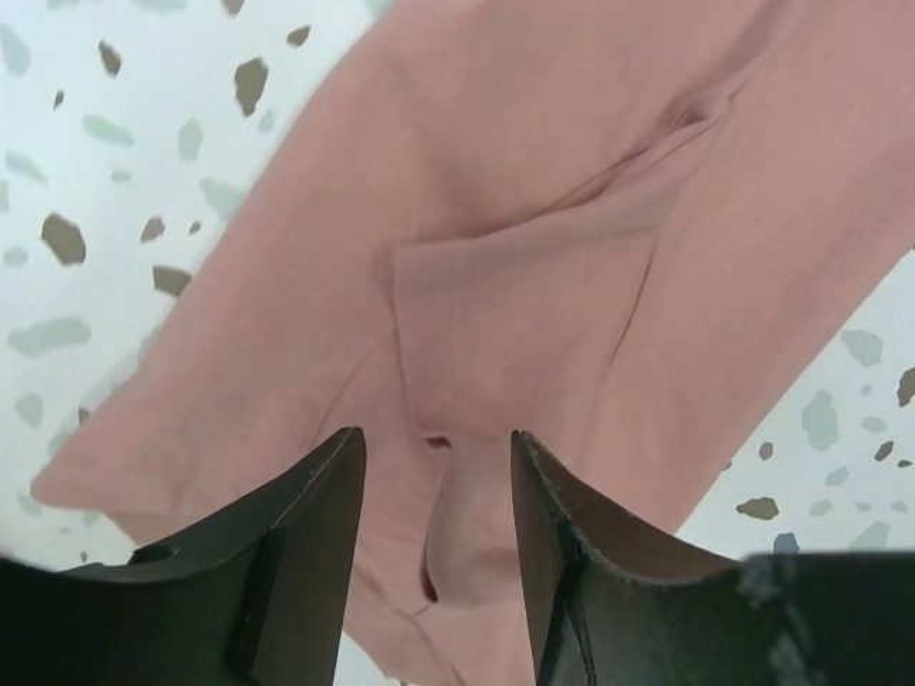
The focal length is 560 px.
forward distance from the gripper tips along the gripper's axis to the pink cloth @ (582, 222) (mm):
64
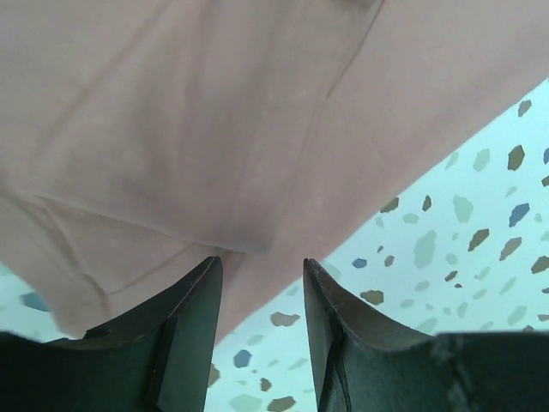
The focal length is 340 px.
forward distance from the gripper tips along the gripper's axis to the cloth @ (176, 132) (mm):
54
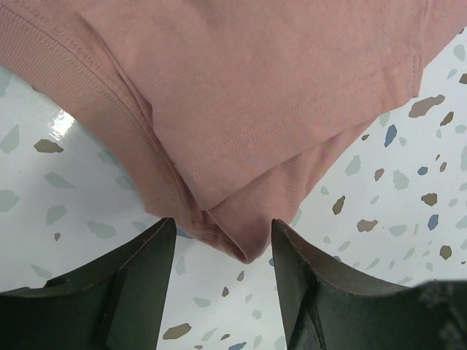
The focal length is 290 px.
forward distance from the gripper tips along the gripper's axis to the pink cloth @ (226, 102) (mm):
48
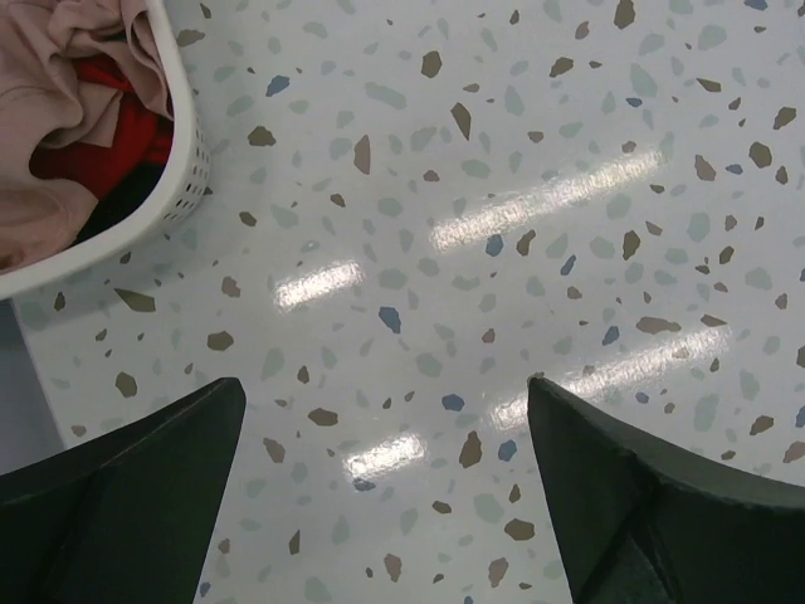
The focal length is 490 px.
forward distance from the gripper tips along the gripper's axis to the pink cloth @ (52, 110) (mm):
154
